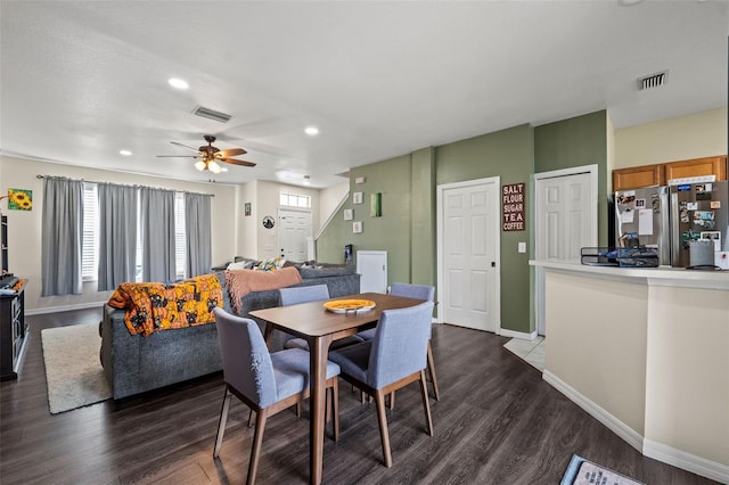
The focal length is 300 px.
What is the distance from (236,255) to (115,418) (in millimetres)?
5704

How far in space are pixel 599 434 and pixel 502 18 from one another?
2732 mm

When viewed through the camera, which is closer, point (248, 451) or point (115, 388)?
point (248, 451)

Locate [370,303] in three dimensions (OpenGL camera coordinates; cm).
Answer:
(5, -45, -221)

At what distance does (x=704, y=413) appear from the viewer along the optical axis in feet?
5.16

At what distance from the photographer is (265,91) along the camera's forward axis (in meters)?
2.91

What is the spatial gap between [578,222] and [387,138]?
2629 mm

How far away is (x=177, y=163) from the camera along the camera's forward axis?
213 inches

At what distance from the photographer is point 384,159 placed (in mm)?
5402

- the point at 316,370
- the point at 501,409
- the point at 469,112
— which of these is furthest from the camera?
the point at 469,112

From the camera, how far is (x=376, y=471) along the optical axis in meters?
1.59

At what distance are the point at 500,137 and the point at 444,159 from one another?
0.83 m

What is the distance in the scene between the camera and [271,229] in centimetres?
738

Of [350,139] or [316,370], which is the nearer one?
[316,370]

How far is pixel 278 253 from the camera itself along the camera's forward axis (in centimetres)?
748

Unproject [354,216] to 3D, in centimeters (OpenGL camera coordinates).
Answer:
(-19, 51, -595)

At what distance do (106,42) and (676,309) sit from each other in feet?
13.3

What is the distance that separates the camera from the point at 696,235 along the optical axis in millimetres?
1835

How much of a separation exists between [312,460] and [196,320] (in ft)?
5.27

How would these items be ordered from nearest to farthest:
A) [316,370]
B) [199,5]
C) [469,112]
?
[316,370] < [199,5] < [469,112]

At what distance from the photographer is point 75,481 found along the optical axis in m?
1.53

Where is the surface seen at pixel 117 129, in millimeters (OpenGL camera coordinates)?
(-3093, 1422, -3779)

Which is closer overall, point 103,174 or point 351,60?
point 351,60
